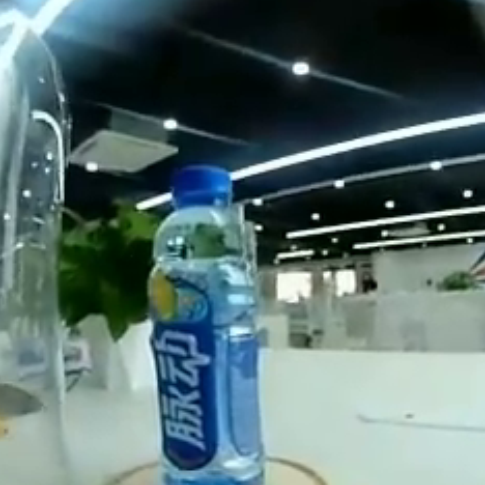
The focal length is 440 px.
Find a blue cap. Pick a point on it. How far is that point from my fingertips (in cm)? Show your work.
Where the fingertips would meet: pixel (332, 463), depth ~ 12.8 cm
Blue cap: pixel (202, 183), depth ~ 26.1 cm
Ahead = object depth - fingertip depth = 26.1 - 12.8 = 13.3 cm
Right of the fingertips ~ -6.9 cm
Down from the fingertips ~ -11.7 cm
Total distance = sqrt(ahead**2 + right**2 + down**2) = sqrt(13.3**2 + (-6.9)**2 + (-11.7)**2) = 19.0 cm
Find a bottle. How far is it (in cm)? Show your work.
Pixel: (202, 280)
Edges: (151, 333), (255, 328)
Size in the image = sqrt((255 - 151)**2 + (333 - 328)**2) = 104 px
Actual size ~ 6.2 cm
Depth = focal length * actual size / size in the image = 440 * 6.2 / 104 = 26.2 cm
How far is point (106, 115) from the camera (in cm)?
357.5
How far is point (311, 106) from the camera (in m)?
3.734
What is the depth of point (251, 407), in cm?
25.7
